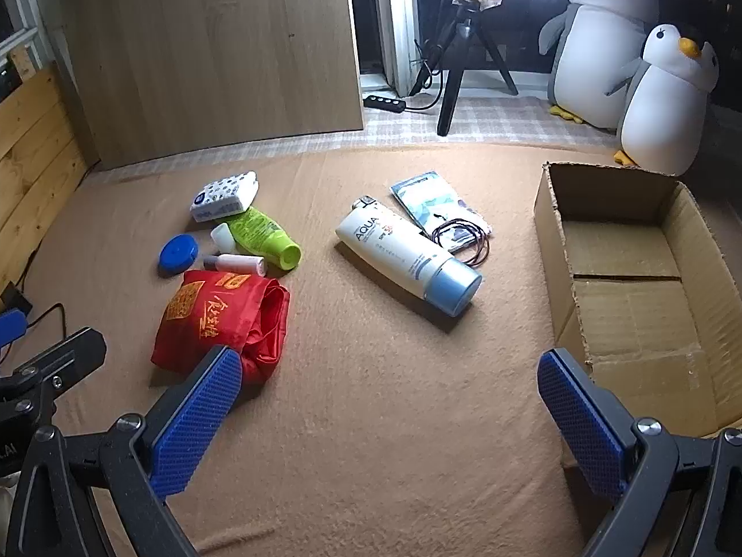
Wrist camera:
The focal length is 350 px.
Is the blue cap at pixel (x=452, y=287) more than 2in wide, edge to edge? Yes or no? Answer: no
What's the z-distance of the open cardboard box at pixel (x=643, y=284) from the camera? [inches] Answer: Looks like 10.8in.
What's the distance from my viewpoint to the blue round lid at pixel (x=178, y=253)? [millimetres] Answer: I'd estimate 351mm.
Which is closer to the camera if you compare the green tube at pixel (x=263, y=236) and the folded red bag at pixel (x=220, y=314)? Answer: The closer one is the folded red bag.
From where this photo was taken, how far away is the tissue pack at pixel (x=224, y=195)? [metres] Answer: Depth: 0.367m.
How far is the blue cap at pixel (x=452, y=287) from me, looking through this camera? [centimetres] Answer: 27.4cm.
